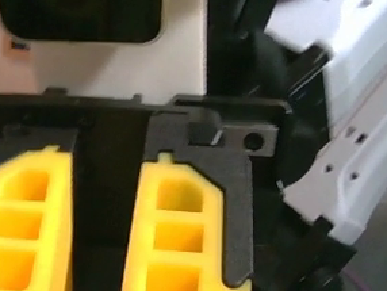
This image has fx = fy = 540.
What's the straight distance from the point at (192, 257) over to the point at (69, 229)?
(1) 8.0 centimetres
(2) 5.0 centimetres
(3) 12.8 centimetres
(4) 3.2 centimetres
(4)
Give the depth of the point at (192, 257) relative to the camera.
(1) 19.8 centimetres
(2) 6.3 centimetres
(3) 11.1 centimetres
(3)
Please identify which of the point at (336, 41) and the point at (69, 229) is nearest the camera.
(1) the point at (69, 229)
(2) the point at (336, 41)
(1)
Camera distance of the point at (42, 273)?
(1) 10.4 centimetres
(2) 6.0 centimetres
(1)
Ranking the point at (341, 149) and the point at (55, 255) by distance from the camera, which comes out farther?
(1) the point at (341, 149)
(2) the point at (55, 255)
(1)
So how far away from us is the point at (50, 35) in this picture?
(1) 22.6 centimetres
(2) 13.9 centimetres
(2)
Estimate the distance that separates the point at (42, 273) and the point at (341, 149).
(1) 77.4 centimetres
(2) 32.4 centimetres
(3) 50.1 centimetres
(2)
